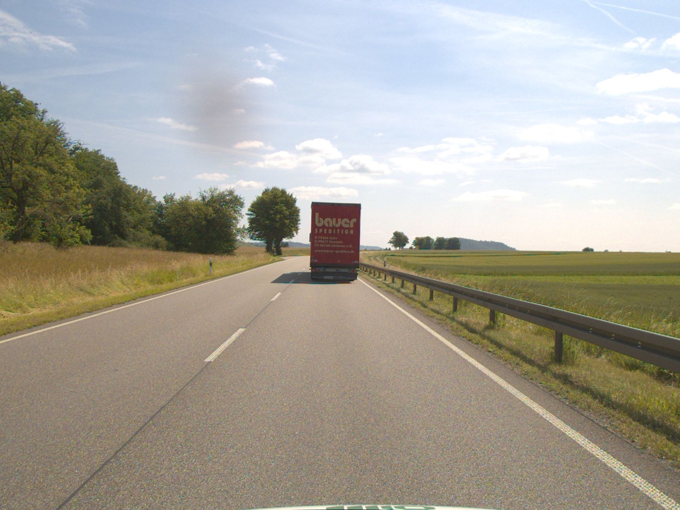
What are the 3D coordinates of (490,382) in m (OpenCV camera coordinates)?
(1.81, 1.47, 8.29)

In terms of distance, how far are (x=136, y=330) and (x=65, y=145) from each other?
168 feet

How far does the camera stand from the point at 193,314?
54.6 feet

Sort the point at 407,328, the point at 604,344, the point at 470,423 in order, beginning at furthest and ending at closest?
the point at 407,328 > the point at 604,344 > the point at 470,423

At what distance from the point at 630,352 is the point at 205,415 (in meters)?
4.48

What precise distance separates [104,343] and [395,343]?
4865 millimetres

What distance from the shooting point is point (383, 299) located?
23140mm

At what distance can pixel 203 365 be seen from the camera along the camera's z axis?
30.2 ft

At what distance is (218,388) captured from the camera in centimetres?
769

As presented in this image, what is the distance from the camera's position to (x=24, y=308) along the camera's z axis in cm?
1798

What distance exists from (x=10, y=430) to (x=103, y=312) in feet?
38.1

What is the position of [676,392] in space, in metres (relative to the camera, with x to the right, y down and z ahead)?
(3.41, 1.32, 6.93)

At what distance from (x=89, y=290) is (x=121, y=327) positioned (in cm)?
1095

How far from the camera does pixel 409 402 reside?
23.5 feet

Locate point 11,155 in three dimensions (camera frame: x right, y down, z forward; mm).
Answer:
(-26798, -7746, 56114)

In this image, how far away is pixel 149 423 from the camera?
6.15 metres

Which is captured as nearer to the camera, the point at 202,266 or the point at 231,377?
the point at 231,377

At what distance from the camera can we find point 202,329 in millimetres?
13515

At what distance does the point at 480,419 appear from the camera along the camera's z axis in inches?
253

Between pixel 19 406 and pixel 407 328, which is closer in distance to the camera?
pixel 19 406

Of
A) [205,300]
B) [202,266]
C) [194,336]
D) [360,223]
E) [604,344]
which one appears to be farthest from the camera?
[202,266]

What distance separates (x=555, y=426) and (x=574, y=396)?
48.8 inches

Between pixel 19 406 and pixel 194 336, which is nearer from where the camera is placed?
pixel 19 406
